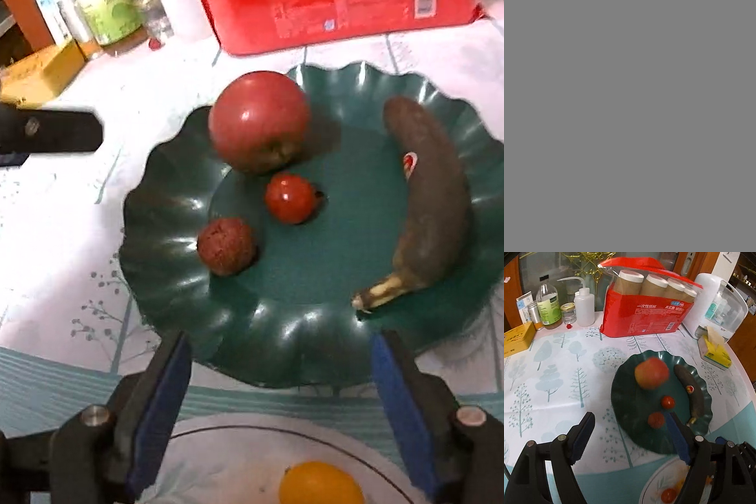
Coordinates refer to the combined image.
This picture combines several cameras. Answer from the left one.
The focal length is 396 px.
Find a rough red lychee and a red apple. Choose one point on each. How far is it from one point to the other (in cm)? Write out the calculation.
Rough red lychee: at (225, 247), depth ≈ 20.9 cm
Red apple: at (259, 121), depth ≈ 22.9 cm
Gap across the image ≈ 7.6 cm
Depth gap = 22.9 - 20.9 = 2.0 cm
Straight-line distance = √(gap across the image² + depth gap²) = √(7.6² + 2.0²) = 7.9 cm
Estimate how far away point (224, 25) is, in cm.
35.4
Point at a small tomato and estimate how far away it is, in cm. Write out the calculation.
Position in the image: (290, 198)
Opposite edges: (267, 183), (315, 215)
Size in pixels = √((315 - 267)² + (215 - 183)²) = 58 px
Actual size ≈ 3.3 cm
Depth = focal length × actual size / size in pixels = 396 × 3.3 / 58 = 22.5 cm
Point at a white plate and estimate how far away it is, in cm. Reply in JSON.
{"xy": [216, 463], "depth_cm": 16.9}
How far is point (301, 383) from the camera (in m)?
0.160
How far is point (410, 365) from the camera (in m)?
0.096
